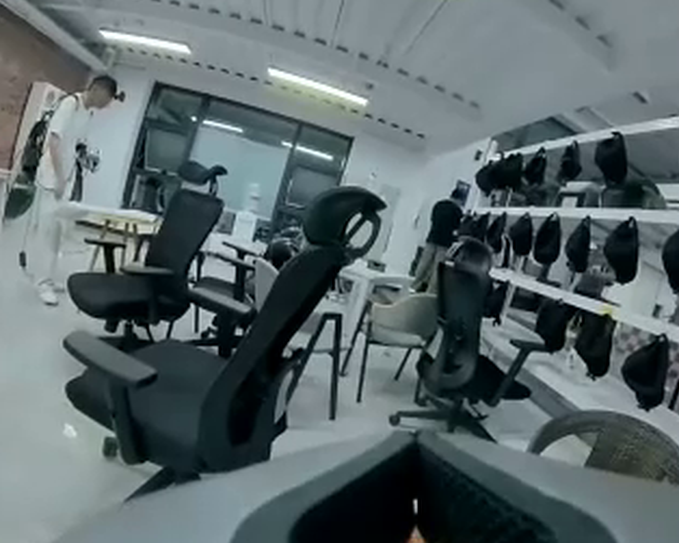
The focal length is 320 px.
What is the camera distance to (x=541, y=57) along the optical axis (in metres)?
2.099

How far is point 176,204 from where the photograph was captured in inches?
73.79

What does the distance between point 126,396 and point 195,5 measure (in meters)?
3.909

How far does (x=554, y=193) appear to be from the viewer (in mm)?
1693

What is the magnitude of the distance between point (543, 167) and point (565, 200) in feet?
0.776

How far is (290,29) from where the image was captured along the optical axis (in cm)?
301.6

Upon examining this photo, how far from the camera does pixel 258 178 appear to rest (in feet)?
15.466

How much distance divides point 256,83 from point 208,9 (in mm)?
1438

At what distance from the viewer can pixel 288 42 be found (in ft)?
10.230

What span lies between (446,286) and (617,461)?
1.166 m

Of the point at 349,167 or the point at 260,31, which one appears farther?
the point at 349,167

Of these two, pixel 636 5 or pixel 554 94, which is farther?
pixel 554 94

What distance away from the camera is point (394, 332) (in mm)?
1932

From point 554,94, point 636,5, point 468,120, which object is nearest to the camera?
point 636,5

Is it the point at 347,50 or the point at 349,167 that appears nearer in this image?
the point at 347,50

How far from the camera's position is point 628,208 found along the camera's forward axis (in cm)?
113.9

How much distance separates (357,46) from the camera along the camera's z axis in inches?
119.29

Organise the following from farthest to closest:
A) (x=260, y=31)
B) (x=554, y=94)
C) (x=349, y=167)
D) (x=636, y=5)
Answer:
(x=349, y=167), (x=260, y=31), (x=554, y=94), (x=636, y=5)

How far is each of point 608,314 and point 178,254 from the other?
6.733 ft

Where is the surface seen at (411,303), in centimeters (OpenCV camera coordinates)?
(41.3, 18.8, 183.7)

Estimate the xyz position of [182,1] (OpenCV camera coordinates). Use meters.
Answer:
(-1.756, -2.771, 2.791)

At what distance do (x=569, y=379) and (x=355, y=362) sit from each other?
1.631 meters

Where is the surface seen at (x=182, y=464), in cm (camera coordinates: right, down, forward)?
(-40.8, 47.4, 74.0)
